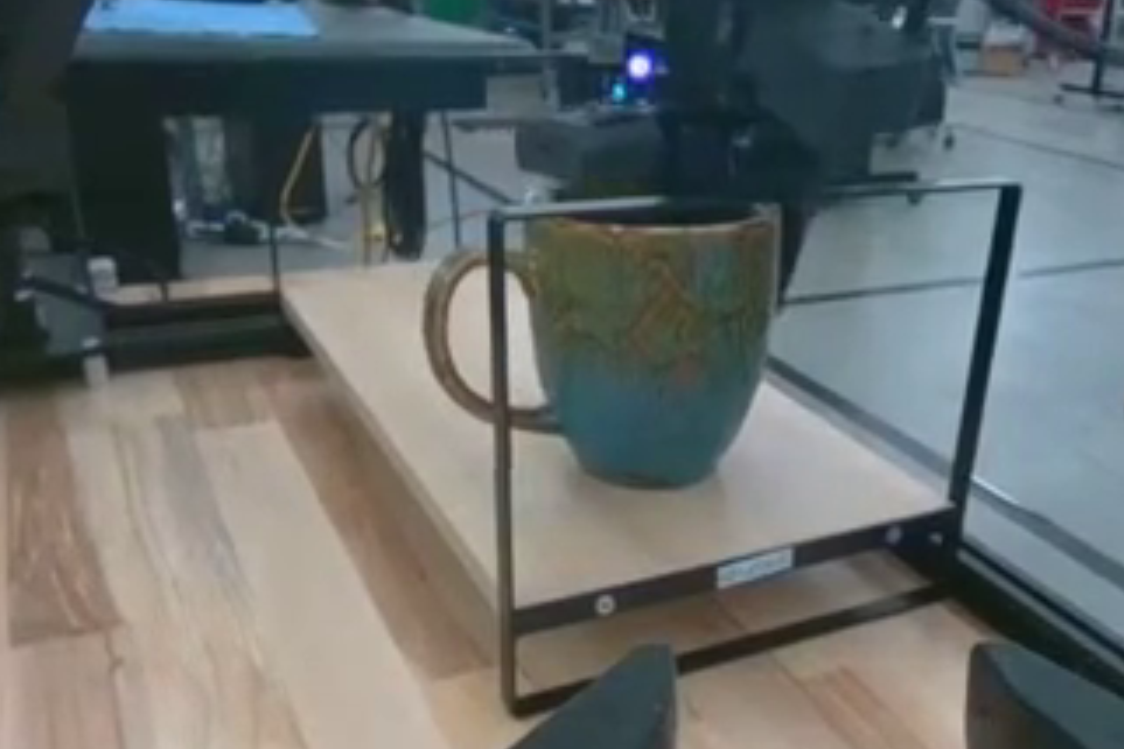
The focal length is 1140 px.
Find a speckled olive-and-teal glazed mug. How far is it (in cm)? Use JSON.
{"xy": [653, 285], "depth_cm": 42.0}
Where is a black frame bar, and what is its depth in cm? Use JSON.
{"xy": [915, 537], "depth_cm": 48.3}
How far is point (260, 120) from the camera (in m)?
1.04
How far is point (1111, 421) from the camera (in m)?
3.07
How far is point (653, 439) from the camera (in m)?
0.46
